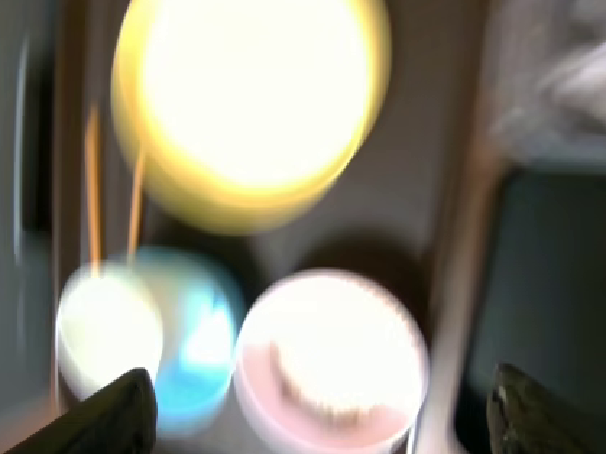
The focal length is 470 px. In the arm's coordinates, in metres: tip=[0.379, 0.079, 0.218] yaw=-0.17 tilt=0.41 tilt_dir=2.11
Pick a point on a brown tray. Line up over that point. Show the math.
Brown tray: pixel (372, 230)
Spot straight below the gripper: (406, 247)
Offset right in the image ≈ -0.022 m
Offset up in the image ≈ 0.010 m
Image right, in the arm's axes = (cos(yaw), sin(yaw)) = (cos(-0.17), sin(-0.17)) = (0.986, -0.169)
Image up, in the arm's axes = (-sin(yaw), cos(yaw)) = (0.169, 0.986)
Move = offset right × image right + offset up × image up = -0.022 × (0.986, -0.169) + 0.010 × (0.169, 0.986) = (-0.020, 0.014) m
Target = tip + move = (0.379, 0.079) + (-0.020, 0.014) = (0.359, 0.093) m
Length of the move = √((-0.020)² + 0.014²) = 0.024 m
Lined up already (within 0.02 m)? 0.024 ≥ 0.02, so no
